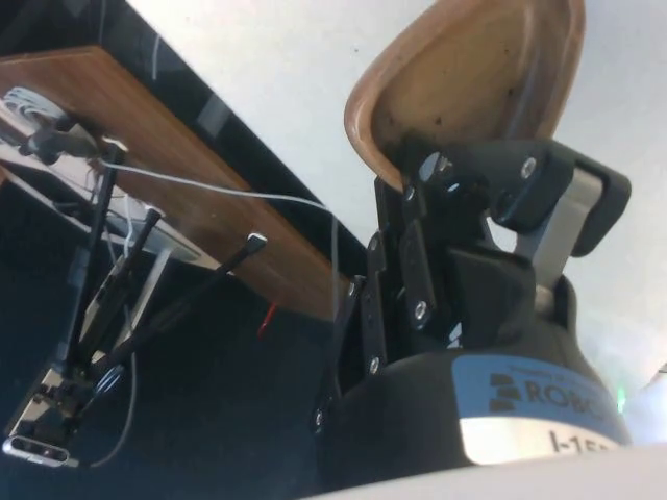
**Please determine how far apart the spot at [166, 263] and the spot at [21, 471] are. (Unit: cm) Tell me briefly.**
Taking depth into account, the spot at [166, 263] and the spot at [21, 471] are 58.4 centimeters apart.

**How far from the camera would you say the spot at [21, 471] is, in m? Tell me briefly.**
The spot at [21, 471] lies at roughly 1.489 meters from the camera.

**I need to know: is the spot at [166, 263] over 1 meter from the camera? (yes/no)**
Yes

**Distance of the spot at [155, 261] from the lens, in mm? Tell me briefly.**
Relative to the camera, the spot at [155, 261] sits at a depth of 1568 millimeters.

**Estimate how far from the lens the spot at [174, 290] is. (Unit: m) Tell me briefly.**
Along the camera's viewing axis, the spot at [174, 290] is 1.561 meters out.

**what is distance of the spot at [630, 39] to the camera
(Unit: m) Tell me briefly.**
Looking through the camera, the spot at [630, 39] is about 0.313 meters away.

